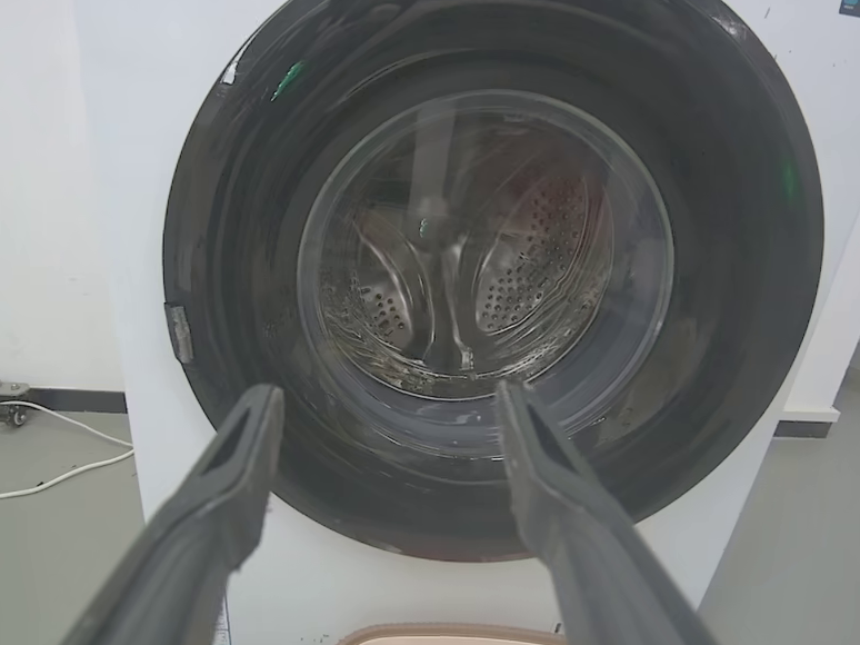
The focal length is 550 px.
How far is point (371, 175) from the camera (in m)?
0.430
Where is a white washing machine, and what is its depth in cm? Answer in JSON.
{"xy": [496, 179], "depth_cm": 43.9}
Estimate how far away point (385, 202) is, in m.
0.448
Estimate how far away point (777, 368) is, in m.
0.426
